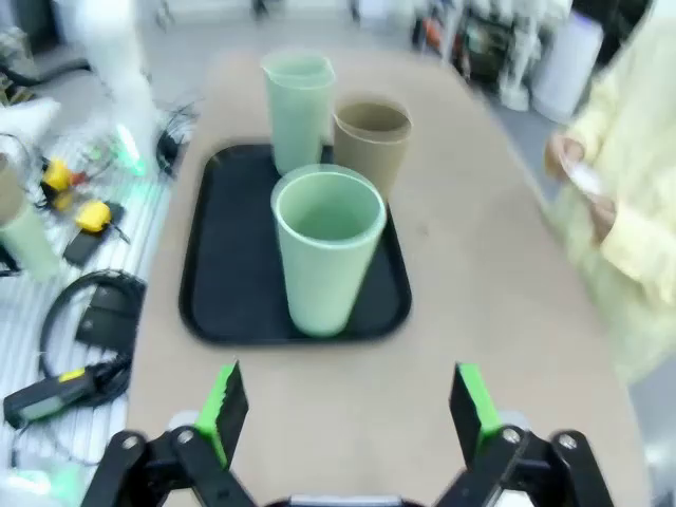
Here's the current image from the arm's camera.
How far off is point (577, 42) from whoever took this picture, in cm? ~210.6 cm
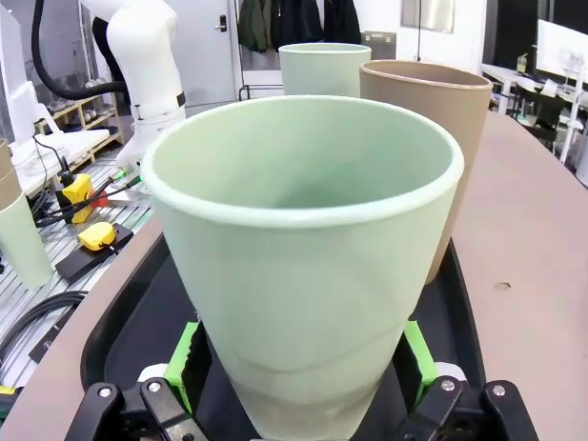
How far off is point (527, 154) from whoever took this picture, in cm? ~48.9 cm
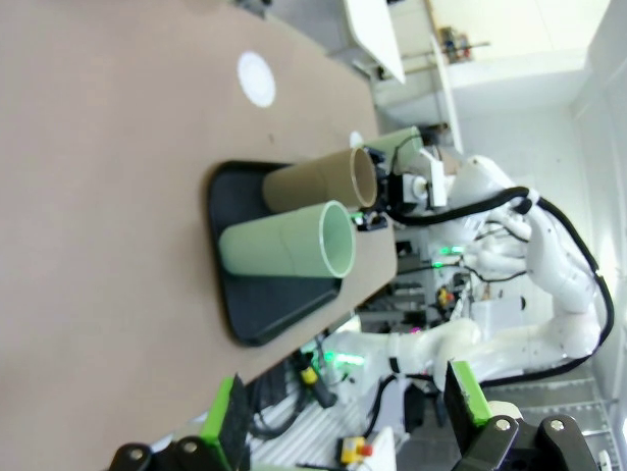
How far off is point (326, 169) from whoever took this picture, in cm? ~50.6 cm
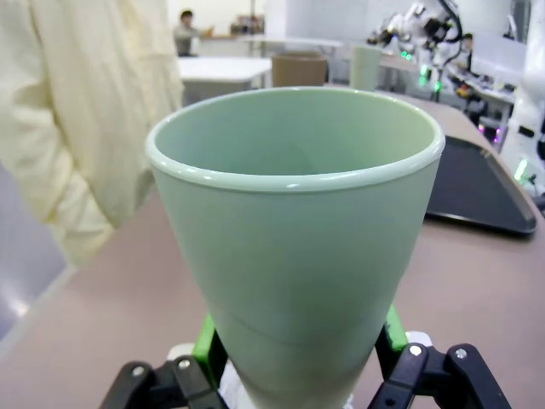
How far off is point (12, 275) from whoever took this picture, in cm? ~121.2 cm
